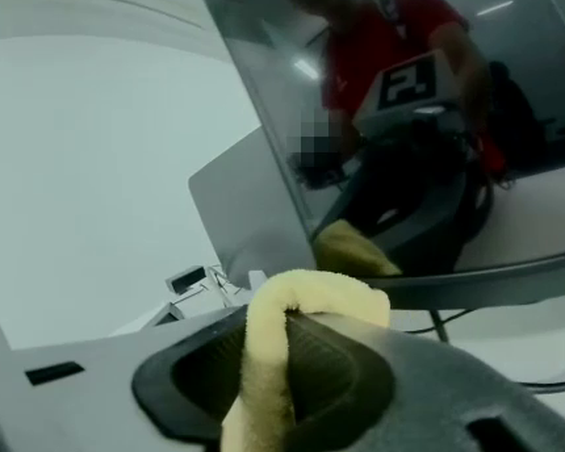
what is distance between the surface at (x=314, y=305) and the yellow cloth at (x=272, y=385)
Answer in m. about 0.047 m
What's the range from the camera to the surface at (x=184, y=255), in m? about 1.081 m
